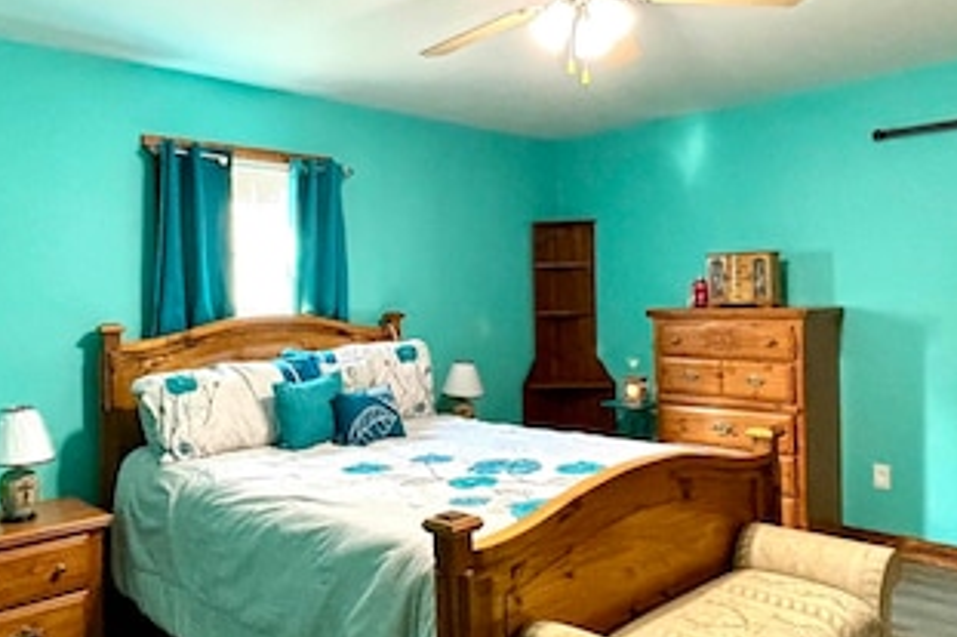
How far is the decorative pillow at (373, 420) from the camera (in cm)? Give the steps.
Edges: (333, 419), (403, 419)
Actual span ≈ 30.6 cm
Apparent span = 403 − 333 = 70 px
Focal length ≈ 760 px
Distance from the camera = focal length × actual span / apparent span = 760 × 30.6 / 70 = 332.2 cm
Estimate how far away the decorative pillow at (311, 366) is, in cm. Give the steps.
Edges: (277, 367), (337, 363)
Actual span ≈ 27.9 cm
Apparent span = √((337 − 277)² + (367 − 363)²) = 60 px
Distance from the camera = focal length × actual span / apparent span = 760 × 27.9 / 60 = 353.4 cm
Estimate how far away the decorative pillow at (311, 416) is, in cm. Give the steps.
Edges: (308, 379), (308, 449)
Actual span ≈ 30.1 cm
Apparent span = 449 − 379 = 70 px
Distance from the camera = focal length × actual span / apparent span = 760 × 30.1 / 70 = 326.8 cm
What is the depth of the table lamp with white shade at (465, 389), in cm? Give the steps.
Edges: (463, 360), (463, 417)
Actual span ≈ 32.9 cm
Apparent span = 417 − 360 = 57 px
Distance from the camera = focal length × actual span / apparent span = 760 × 32.9 / 57 = 438.7 cm
